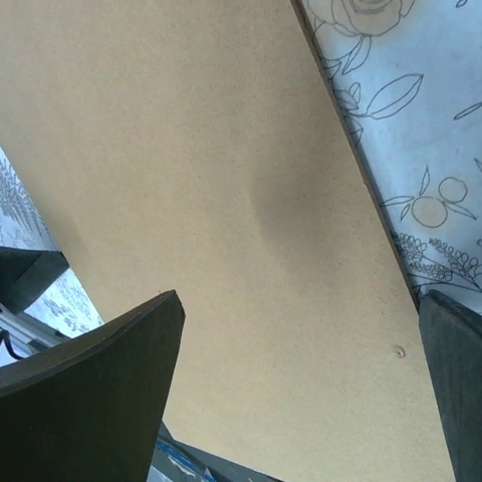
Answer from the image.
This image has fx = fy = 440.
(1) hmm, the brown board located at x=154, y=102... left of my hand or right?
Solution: left
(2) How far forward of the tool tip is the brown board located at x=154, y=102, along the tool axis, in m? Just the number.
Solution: 0.093
